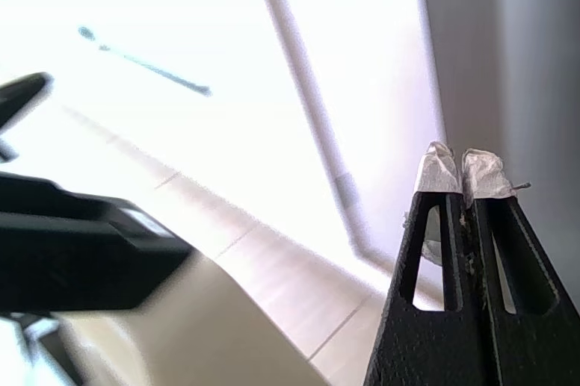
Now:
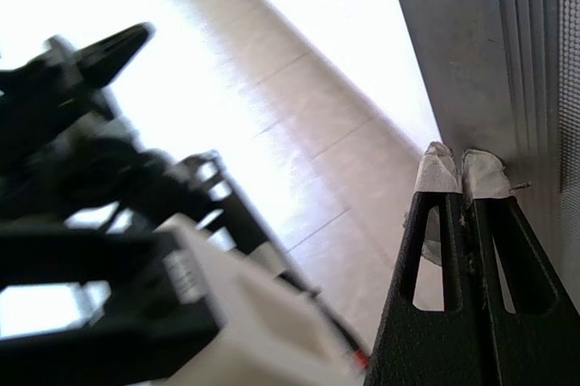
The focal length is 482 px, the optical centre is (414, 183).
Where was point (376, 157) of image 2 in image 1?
[275, 255]
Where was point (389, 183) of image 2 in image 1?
[293, 278]
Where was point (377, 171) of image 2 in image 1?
[279, 268]
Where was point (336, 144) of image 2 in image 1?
[231, 249]
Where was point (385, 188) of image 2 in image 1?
[289, 284]
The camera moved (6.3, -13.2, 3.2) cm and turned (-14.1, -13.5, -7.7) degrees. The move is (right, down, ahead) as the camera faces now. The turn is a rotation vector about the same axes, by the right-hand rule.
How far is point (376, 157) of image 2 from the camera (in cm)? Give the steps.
In image 1: (275, 255)
Lens distortion: small
Corrected for the turn = (275, 255) rotated by (14.1, 13.5, 7.7) degrees = (393, 124)
Shift in y = 124 - 157 = -33 px
Pixels from centre = 124 - 183 = -59 px
Depth = (focal length × move down - pixels from centre × move ahead) / shift = (482 × (-13.2) - (-59) × 3.2) / (-33) = (-6362.4 - (-188.8)) / (-33) = -6173.6 / (-33) = 187.1 cm
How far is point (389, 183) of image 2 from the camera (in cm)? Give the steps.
In image 1: (293, 278)
Lens distortion: small
Corrected for the turn = (293, 278) rotated by (14.1, 13.5, 7.7) degrees = (407, 148)
Shift in y = 148 - 183 = -35 px
Pixels from centre = 148 - 183 = -35 px
Depth = (focal length × move down - pixels from centre × move ahead) / shift = (482 × (-13.2) - (-35) × 3.2) / (-35) = (-6362.4 - (-112)) / (-35) = -6250.4 / (-35) = 178.6 cm
